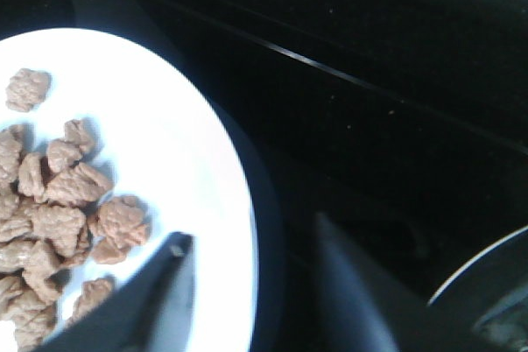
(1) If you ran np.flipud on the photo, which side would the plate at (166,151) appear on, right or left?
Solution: left
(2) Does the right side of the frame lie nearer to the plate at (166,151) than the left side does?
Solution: no
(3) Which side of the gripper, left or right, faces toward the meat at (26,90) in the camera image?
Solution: left
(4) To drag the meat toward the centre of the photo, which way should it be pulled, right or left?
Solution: right
